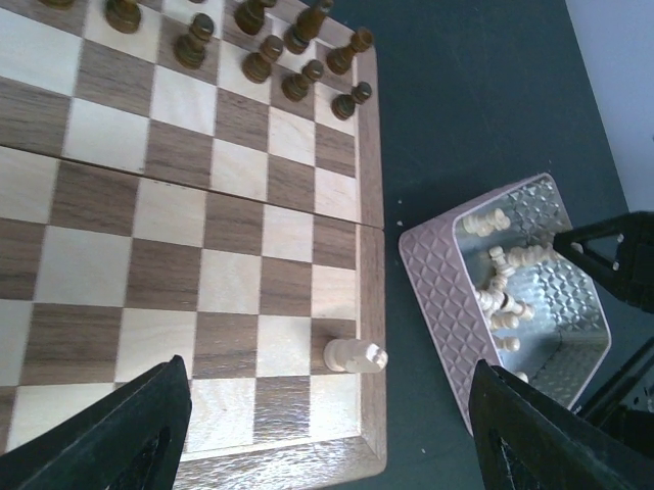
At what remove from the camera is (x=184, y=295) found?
0.179 m

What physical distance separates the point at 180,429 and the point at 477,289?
0.973 ft

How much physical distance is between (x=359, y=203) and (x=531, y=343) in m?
0.238

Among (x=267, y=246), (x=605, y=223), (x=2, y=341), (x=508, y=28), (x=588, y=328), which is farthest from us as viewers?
(x=508, y=28)

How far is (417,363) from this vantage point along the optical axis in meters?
0.288

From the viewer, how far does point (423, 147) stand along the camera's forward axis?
1.114 feet

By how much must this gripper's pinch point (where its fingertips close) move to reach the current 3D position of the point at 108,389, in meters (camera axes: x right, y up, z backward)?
(-0.087, -0.022, -0.060)

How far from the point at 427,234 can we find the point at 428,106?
136mm

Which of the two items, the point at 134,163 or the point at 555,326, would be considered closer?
the point at 134,163

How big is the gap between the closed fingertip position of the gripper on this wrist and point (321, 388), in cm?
12.2

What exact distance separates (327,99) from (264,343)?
155 mm

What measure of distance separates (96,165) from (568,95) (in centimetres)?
60.7

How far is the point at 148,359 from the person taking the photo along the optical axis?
0.166m

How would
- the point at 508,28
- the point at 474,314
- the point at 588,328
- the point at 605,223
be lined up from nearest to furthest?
the point at 474,314 → the point at 605,223 → the point at 588,328 → the point at 508,28

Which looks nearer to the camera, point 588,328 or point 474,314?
point 474,314

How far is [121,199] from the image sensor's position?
0.560 ft

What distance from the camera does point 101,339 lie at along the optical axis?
0.157 metres

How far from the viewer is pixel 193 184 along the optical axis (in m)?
0.191

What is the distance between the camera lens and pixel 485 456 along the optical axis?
8.5cm

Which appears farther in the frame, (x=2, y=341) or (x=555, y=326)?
(x=555, y=326)

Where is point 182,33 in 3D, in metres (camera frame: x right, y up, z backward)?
(-0.075, 0.110, -0.203)

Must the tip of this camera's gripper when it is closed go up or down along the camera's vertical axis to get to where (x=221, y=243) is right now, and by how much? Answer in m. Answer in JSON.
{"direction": "up", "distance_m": 0.035}

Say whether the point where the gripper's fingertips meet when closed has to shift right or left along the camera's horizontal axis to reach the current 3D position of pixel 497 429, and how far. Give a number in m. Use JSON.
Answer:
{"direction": "right", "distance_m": 0.033}

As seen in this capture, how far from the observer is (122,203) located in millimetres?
171

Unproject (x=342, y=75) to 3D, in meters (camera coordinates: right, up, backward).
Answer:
(0.010, 0.115, -0.265)

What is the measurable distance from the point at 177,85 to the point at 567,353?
15.30 inches

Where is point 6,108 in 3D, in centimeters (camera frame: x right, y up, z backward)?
(-12.4, 5.4, -15.3)
